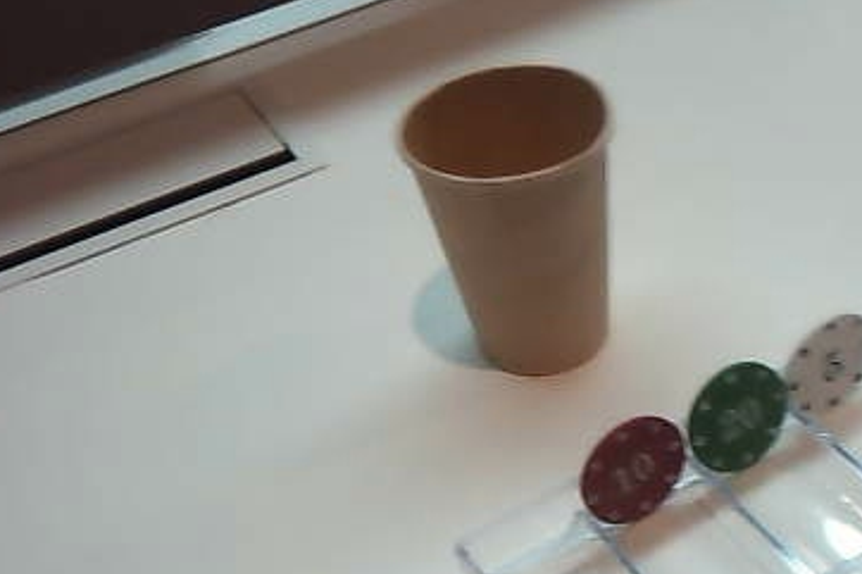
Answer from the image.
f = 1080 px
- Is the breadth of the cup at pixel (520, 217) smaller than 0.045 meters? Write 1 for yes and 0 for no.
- 0
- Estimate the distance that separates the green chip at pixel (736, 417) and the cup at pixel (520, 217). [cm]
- 9.4 centimeters
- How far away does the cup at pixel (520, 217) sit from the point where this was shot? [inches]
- 13.6 inches
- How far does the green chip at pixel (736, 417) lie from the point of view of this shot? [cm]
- 34.6 centimeters
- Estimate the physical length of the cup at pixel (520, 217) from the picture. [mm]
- 109 millimeters
